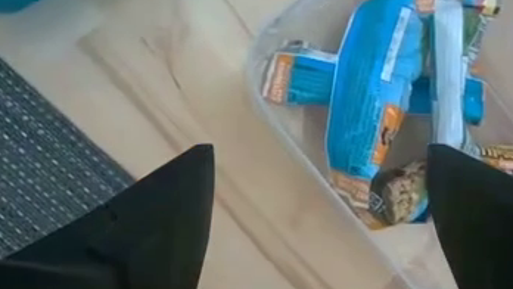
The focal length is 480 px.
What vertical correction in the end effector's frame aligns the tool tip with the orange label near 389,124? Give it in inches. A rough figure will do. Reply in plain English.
The up/down offset of the orange label near 389,124 from the tool axis, in the gripper's own frame, is 2 inches down.
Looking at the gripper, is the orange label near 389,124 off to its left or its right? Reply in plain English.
With the gripper as reference, the orange label near 389,124 sits to the right.
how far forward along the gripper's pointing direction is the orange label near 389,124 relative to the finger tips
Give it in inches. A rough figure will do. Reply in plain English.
Moving straight along its axis, the tool tip reaches the level of the orange label near 389,124 after 4 inches.
